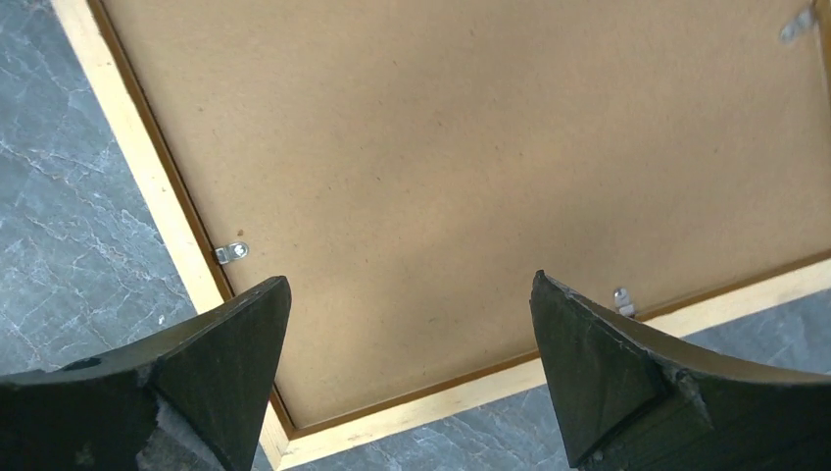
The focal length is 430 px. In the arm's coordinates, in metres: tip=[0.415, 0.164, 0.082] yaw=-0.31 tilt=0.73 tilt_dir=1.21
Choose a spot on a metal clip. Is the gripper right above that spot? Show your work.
Metal clip: at (232, 252)
Where the gripper would land: (405, 247)
Gap right in the image: about -0.088 m
Gap up in the image: about -0.001 m
Image right, in the arm's axes = (cos(yaw), sin(yaw)) = (cos(-0.31), sin(-0.31)) = (0.952, -0.305)
Image up, in the arm's axes = (-sin(yaw), cos(yaw)) = (0.305, 0.952)
Move = gap right * image right + gap up * image up = -0.088 * (0.952, -0.305) + (-0.001) * (0.305, 0.952) = (-0.084, 0.026) m
Goal = tip + move = (0.415, 0.164) + (-0.084, 0.026) = (0.331, 0.190) m
Distance to move = sqrt((-0.084)^2 + 0.026^2) = 0.088 m
Lined up (within 0.02 m)? 0.088 >= 0.02, so no
